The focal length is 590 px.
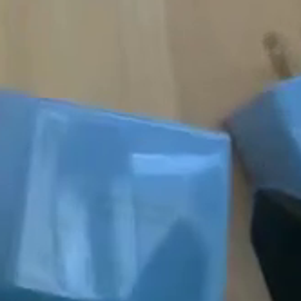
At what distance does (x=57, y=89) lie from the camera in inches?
6.13

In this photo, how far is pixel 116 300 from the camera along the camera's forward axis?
121 mm

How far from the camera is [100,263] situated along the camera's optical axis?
0.122 meters

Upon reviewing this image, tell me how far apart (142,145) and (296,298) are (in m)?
0.048

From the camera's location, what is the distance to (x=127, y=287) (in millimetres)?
122

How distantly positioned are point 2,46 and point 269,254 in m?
0.088

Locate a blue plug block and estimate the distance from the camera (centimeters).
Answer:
[96, 234], 12.3 centimeters

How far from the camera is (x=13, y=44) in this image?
0.508ft

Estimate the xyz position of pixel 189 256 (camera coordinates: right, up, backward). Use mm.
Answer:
(7, -22, -128)

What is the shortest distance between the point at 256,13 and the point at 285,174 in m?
0.056

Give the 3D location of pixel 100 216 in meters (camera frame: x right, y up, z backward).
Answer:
(-0.011, -0.014, -0.124)

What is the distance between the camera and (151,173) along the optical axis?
0.131 m

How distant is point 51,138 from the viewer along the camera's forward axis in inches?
4.95

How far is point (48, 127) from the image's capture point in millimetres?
126
